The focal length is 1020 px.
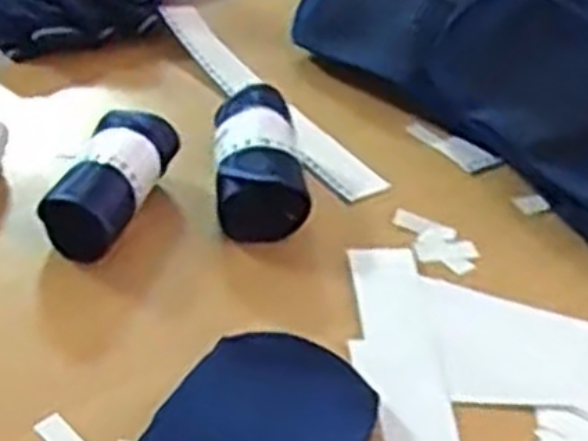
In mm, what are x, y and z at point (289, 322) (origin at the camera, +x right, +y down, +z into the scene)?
(-4, 51, 523)

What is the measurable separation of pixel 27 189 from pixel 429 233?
9.04 inches

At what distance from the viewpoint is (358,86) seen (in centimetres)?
69.8

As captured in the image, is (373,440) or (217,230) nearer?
(373,440)

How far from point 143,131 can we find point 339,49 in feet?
0.60

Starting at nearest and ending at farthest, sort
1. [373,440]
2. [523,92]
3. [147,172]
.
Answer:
1. [373,440]
2. [147,172]
3. [523,92]

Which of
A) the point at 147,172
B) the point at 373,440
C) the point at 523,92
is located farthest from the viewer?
the point at 523,92

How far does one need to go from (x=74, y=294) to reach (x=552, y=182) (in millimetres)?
282

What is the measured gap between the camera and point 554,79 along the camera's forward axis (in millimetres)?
626

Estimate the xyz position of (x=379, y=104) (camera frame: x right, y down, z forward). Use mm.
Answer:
(54, -76, 690)

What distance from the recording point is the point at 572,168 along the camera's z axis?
0.61 metres

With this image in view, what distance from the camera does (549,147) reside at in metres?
0.62

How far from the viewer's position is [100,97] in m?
0.66

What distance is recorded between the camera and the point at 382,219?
603 mm

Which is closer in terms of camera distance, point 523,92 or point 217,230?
point 217,230

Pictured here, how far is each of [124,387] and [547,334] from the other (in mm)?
214

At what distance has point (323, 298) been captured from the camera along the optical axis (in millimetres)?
544

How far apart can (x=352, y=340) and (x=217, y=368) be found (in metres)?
0.07

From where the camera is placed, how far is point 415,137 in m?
0.67

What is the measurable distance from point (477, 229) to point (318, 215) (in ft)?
0.29

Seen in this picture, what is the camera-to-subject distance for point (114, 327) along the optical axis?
50.4 centimetres

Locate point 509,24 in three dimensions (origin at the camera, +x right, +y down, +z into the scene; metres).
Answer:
(0.127, -0.119, 0.645)

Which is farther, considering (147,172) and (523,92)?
(523,92)
